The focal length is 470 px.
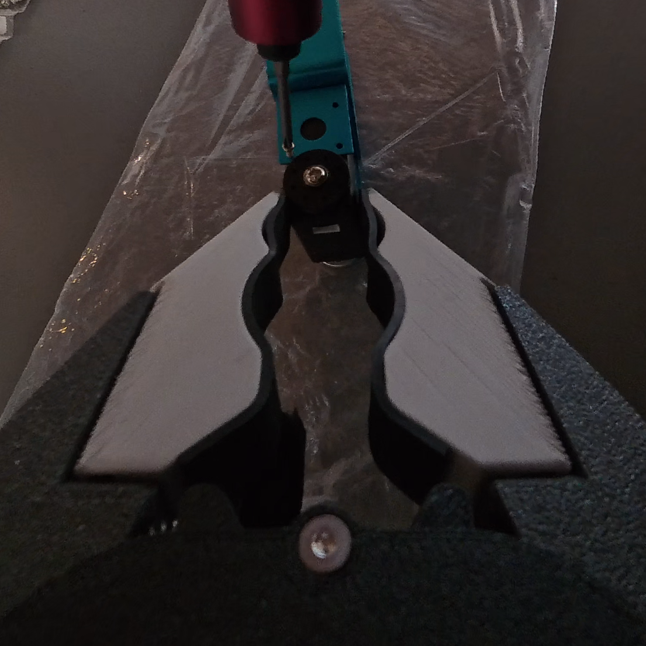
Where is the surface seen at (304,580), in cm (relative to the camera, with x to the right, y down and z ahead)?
(-0.2, 2.6, 5.5)

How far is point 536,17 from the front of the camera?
0.183 m

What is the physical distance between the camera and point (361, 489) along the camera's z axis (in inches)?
6.25

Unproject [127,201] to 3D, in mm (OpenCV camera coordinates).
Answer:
(-86, -55, 204)

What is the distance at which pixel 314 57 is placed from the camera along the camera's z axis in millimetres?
130

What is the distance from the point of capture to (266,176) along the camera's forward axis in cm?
19.2

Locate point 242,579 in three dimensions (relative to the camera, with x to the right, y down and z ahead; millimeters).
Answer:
(-8, 25, 55)

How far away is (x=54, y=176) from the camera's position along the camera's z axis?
216 mm

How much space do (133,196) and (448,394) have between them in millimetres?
178

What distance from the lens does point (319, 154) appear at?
127mm

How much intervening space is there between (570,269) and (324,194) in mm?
93

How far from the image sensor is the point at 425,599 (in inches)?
2.09

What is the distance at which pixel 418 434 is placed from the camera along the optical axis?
72mm

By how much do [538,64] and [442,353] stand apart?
0.164 metres

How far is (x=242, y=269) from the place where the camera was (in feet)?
0.322
